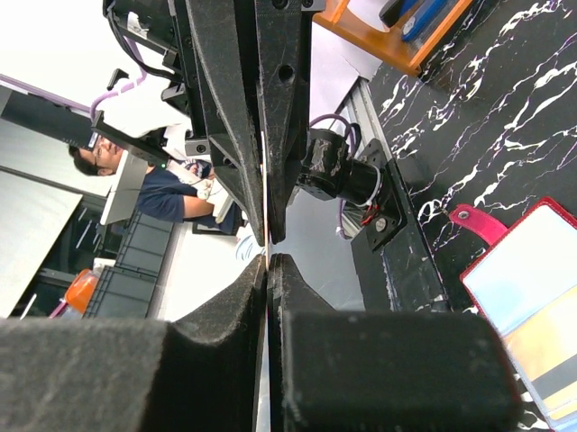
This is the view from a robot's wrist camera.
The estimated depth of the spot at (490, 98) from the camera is thirty-eight centimetres.
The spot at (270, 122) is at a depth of seventeen centimetres.
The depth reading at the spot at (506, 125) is thirty-five centimetres.
